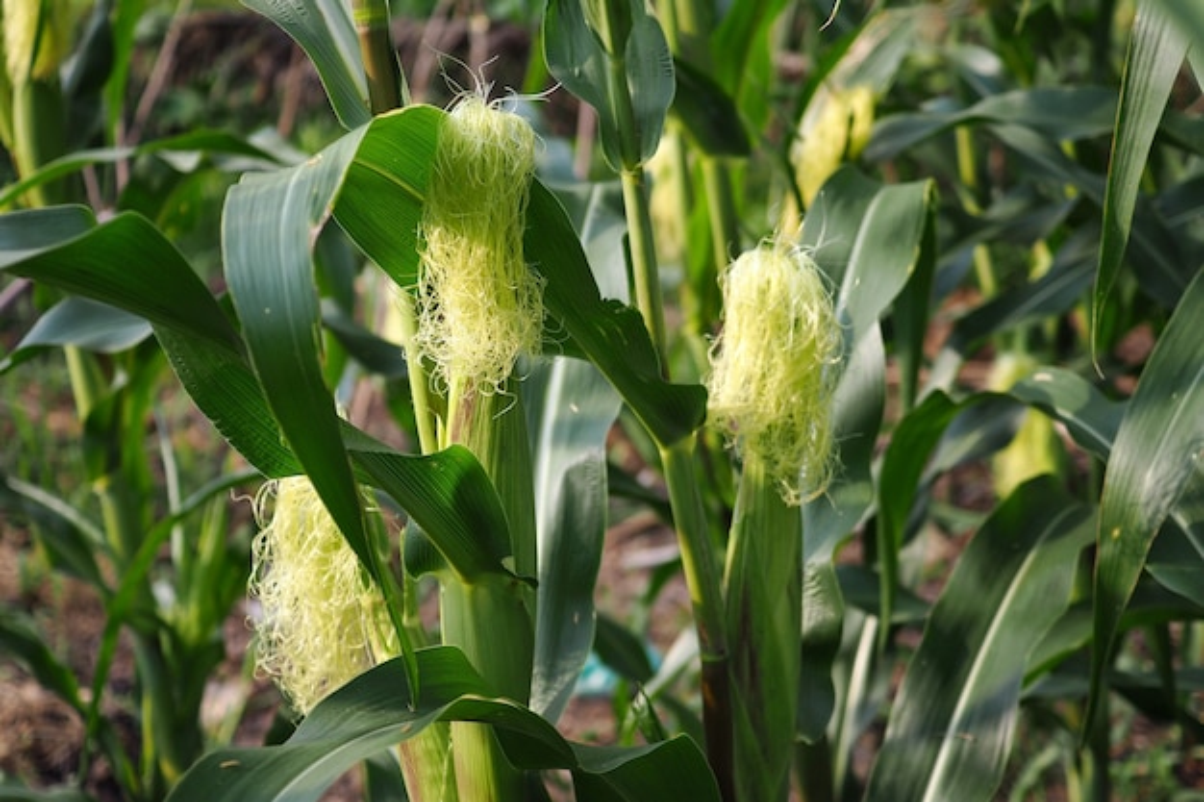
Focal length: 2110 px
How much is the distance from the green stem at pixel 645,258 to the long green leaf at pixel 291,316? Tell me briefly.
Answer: Best guess: 0.27 metres.
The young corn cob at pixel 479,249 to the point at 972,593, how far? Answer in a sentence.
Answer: That's roughly 0.43 metres.
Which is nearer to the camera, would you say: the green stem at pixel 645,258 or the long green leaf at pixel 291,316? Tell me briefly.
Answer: Closer: the long green leaf
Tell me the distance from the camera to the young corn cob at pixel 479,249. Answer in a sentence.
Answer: It's roughly 0.91 metres from the lens.
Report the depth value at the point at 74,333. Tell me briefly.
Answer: About 1.23 metres.
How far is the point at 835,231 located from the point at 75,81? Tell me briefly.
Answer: About 0.60 metres apart.
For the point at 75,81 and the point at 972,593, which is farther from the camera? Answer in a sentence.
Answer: The point at 75,81 is the more distant one.
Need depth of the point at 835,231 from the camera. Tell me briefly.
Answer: Maybe 1.25 metres.
